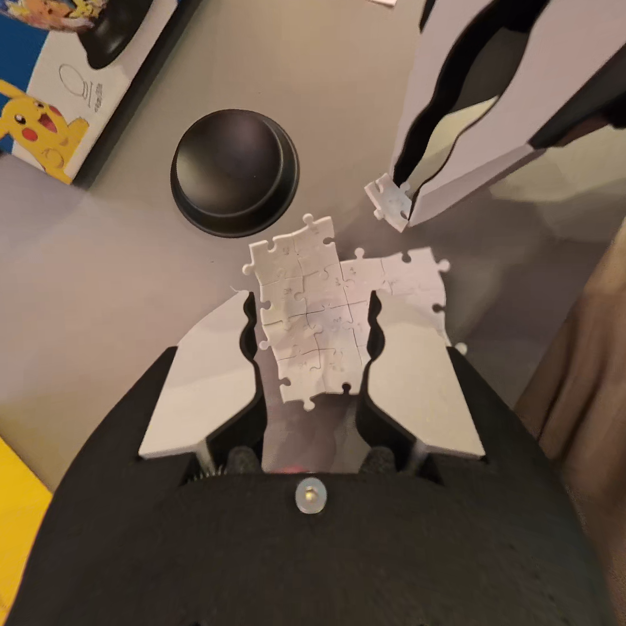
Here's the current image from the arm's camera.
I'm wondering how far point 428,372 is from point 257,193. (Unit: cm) Around 15.0 cm
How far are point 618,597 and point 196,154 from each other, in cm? Around 37.2 cm
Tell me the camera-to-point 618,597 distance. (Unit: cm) Around 15.2 cm
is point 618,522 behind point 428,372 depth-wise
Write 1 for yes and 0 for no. 1
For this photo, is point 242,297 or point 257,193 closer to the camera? Point 242,297
